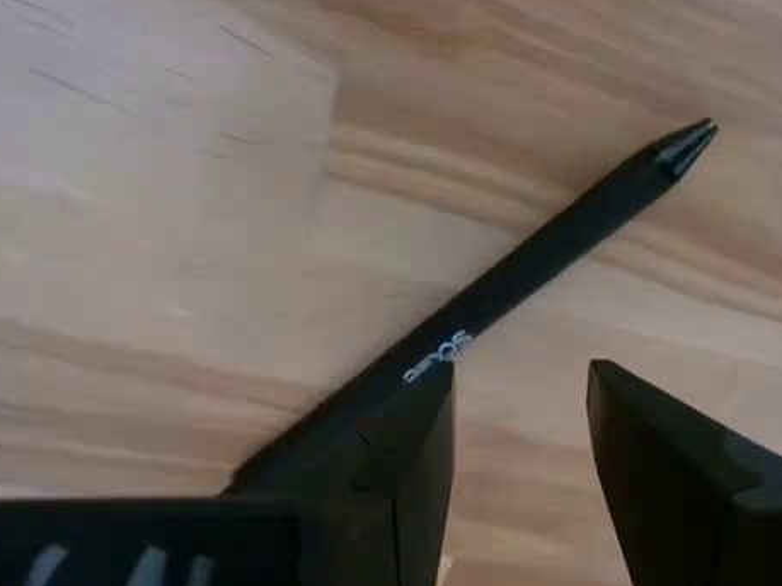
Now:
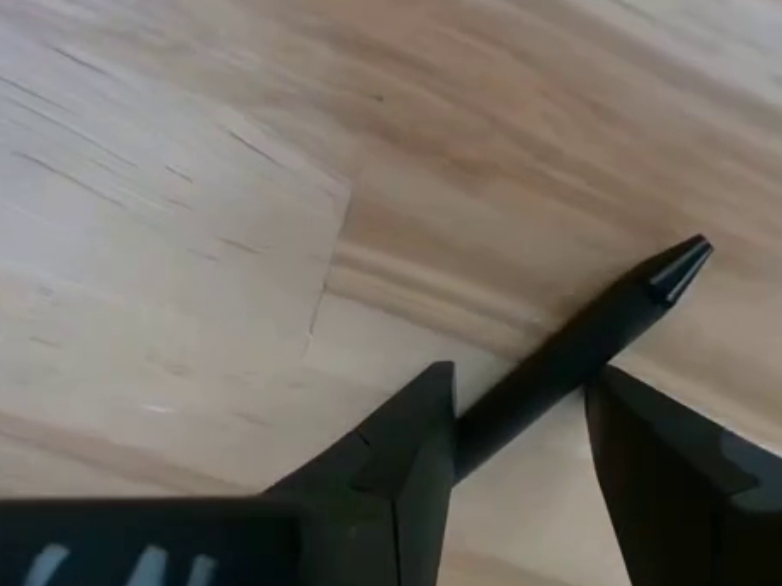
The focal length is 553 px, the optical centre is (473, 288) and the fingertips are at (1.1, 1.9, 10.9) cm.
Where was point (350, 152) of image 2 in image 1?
[334, 35]
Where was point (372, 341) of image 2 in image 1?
[377, 224]
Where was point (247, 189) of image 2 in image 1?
[242, 83]
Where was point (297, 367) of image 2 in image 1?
[306, 257]
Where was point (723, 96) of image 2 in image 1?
out of view
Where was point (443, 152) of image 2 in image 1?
[422, 27]
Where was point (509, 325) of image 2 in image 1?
[515, 199]
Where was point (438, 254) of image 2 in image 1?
[434, 132]
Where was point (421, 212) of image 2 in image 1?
[411, 89]
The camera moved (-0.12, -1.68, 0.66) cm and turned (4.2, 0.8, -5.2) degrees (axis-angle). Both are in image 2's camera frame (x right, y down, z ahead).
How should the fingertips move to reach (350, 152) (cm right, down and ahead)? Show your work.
Match in image 1: (334, 35)
Lens distortion: small
Corrected for the turn = (334, 35) rotated by (-4.2, -0.8, 5.2) degrees = (351, 70)
Parallax in y = 70 − 152 = -82 px
Pixels from centre = 70 − 288 = -218 px
Depth = (focal length × move down − pixels from centre × move ahead) ÷ parallax = (553 × (-1.68) − (-218) × 0.66) ÷ (-82) = (-929.04 − (-143.88)) ÷ (-82) = -785.16 ÷ (-82) = 9.6 cm
Right of the camera = (x − centre x) × depth ÷ focal length = (350 − 473) × 9.6 ÷ 553 = -2.1 cm
Down from the camera = (y − centre y) × depth ÷ focal length = (152 − 288) × 9.6 ÷ 553 = -2.4 cm
From the fingertips = (right, down, depth) − fingertips = (-2.1, -2.4, 9.6) − (1.1, 1.9, 10.9) = (-3.2, -4.3, -1.3) cm
Between the fingers? no
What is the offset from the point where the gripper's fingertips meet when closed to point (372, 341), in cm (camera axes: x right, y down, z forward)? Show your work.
Match in image 1: (377, 224)
Lens distortion: small
Corrected for the turn = (377, 224) rotated by (-4.2, -0.8, 5.2) degrees = (374, 256)
Parallax in y = 256 − 341 = -85 px
Pixels from centre = 256 − 288 = -32 px
Depth = (focal length × move down − pixels from centre × move ahead) ÷ parallax = (553 × (-1.68) − (-32) × 0.66) ÷ (-85) = (-929.04 − (-21.12)) ÷ (-85) = -907.92 ÷ (-85) = 10.7 cm
Right of the camera = (x − centre x) × depth ÷ focal length = (372 − 473) × 10.7 ÷ 553 = -2.0 cm
Down from the camera = (y − centre y) × depth ÷ focal length = (341 − 288) × 10.7 ÷ 553 = 1.0 cm
From the fingertips = (right, down, depth) − fingertips = (-2.0, 1.0, 10.7) − (1.1, 1.9, 10.9) = (-3.1, -0.9, -0.2) cm
Between the fingers? maybe
